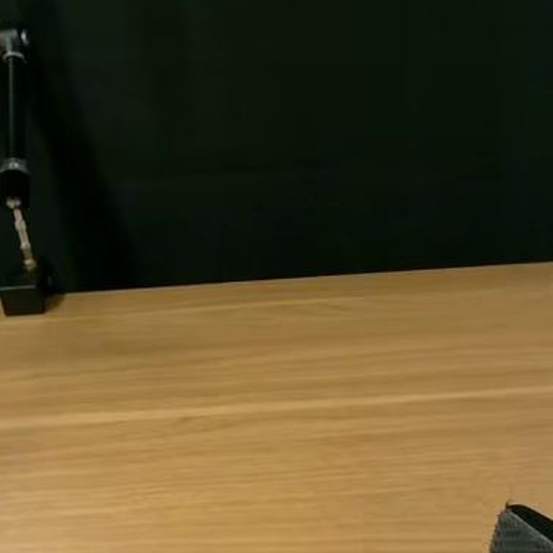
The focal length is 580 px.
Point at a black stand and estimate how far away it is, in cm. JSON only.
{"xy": [24, 295], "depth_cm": 62.1}
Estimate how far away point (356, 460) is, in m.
0.401
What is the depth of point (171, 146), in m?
0.716
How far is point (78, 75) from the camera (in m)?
0.681
